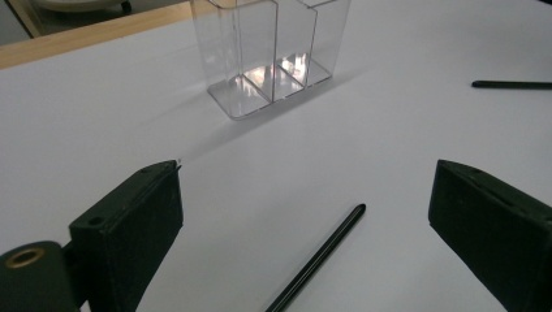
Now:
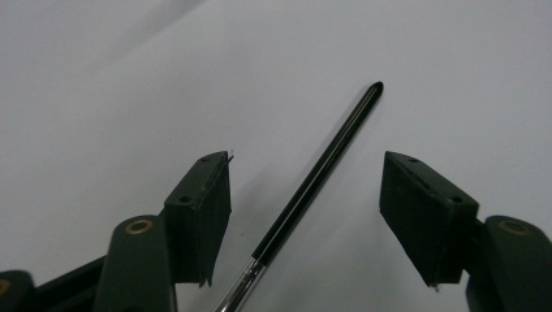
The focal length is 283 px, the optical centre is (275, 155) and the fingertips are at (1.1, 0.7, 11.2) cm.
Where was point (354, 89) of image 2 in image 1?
[346, 205]
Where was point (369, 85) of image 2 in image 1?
[355, 205]
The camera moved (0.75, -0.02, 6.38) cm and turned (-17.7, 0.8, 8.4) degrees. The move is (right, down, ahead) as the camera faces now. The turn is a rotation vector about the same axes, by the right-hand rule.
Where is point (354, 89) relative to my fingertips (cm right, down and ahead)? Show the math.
In image 1: (346, 205)
Lens distortion: small, but the shift is too small to rely on once the turn is undone
Depth by eye ~ 14.3 cm
Right of the camera = (x - centre x) * depth / focal length = (354 - 275) * 14.3 / 283 = 4.0 cm
Down from the camera = (y - centre y) * depth / focal length = (89 - 155) * 14.3 / 283 = -3.3 cm
From the fingertips = (right, down, depth) - fingertips = (4.0, -3.3, 14.3) - (1.1, 0.7, 11.2) = (2.9, -4.0, 3.1) cm
Is that point where the fingertips would close? no
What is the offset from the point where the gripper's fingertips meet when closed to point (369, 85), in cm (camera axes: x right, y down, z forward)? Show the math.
In image 1: (355, 205)
Lens distortion: small, but the shift is too small to rely on once the turn is undone
Depth by eye ~ 14.4 cm
Right of the camera = (x - centre x) * depth / focal length = (369 - 275) * 14.4 / 283 = 4.8 cm
Down from the camera = (y - centre y) * depth / focal length = (85 - 155) * 14.4 / 283 = -3.6 cm
From the fingertips = (right, down, depth) - fingertips = (4.8, -3.6, 14.4) - (1.1, 0.7, 11.2) = (3.7, -4.3, 3.2) cm
Is that point where the fingertips would close? no
